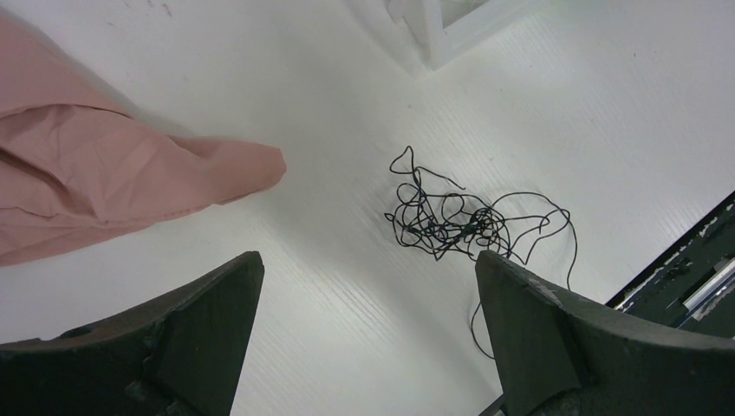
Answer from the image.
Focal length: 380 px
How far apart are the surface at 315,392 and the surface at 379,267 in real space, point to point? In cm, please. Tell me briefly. About 12.8 centimetres, straight-line.
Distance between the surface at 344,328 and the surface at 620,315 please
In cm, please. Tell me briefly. About 27.6 centimetres.
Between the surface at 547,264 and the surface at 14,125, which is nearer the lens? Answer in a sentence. I'd say the surface at 14,125.
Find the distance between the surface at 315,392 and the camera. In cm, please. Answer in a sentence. The surface at 315,392 sits about 33.6 centimetres away.
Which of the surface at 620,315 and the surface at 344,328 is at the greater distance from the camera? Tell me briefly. The surface at 344,328, I'd say.
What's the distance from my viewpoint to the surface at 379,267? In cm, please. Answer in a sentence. I'd say 33.0 centimetres.
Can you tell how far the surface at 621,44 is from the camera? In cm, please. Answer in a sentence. It's 33.4 centimetres away.
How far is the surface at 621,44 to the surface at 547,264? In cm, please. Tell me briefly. About 21.1 centimetres apart.
